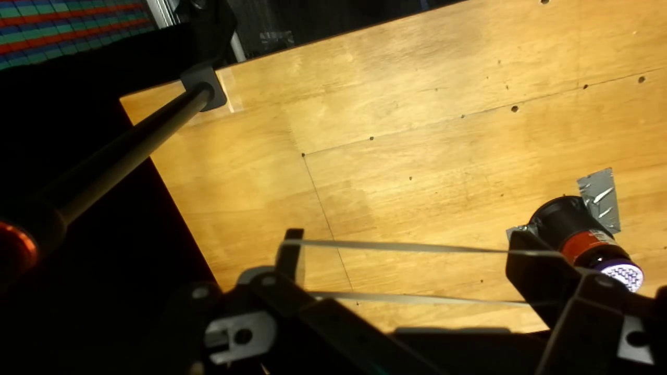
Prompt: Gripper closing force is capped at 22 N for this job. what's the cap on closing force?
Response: 22 N

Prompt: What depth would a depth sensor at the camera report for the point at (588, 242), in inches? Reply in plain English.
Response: Depth: 20.2 inches.

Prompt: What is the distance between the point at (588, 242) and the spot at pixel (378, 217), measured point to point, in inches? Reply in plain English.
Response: ~11.5 inches

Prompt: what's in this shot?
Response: A gripper with bands stretched across it is over a light wooden surface, with a black and orange cylindrical object with a purple-rimmed end near some grey tape on the right, and a dark pole at left.

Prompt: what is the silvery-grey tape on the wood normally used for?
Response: It's normally used to stick things down or hold them together.

